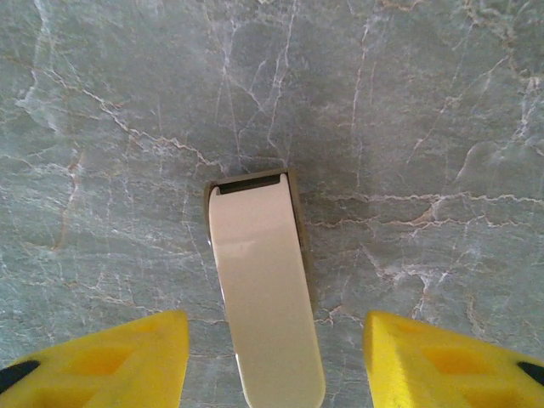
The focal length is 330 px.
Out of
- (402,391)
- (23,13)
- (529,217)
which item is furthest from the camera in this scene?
(529,217)

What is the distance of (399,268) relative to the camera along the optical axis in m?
0.126

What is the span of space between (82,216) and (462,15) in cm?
13.7

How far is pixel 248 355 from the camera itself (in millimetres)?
86

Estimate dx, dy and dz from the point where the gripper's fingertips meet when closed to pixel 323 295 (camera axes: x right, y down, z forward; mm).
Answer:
(19, 2, 38)

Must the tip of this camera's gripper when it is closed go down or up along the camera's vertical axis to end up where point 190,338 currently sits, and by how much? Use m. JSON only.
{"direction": "down", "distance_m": 0.023}

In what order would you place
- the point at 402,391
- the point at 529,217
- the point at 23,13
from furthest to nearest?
the point at 529,217 → the point at 23,13 → the point at 402,391

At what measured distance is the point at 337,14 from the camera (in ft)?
0.305

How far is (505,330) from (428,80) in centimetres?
11.0

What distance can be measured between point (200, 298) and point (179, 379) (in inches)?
1.85

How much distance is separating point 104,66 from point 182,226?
0.056m

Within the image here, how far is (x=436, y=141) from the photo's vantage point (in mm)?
107

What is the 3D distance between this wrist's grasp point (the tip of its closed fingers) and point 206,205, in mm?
45

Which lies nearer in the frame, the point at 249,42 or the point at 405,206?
the point at 249,42

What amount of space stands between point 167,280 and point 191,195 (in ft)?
0.124

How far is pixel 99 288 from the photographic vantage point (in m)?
0.130

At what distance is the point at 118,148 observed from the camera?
108 mm

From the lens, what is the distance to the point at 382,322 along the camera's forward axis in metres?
0.080

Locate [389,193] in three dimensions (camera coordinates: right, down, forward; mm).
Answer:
(39, -3, 114)

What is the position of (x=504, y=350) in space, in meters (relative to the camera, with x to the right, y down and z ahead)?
(0.047, 0.031, 0.067)

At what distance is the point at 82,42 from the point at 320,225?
0.308 ft

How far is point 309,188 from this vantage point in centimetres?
11.3

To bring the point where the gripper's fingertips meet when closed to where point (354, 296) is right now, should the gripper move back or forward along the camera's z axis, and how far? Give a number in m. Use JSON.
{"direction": "forward", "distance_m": 0.038}

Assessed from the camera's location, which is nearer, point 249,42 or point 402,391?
point 402,391

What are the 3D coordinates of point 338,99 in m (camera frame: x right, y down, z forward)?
(0.019, -0.031, 0.102)

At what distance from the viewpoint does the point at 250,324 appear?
0.085 metres

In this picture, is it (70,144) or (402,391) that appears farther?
(70,144)
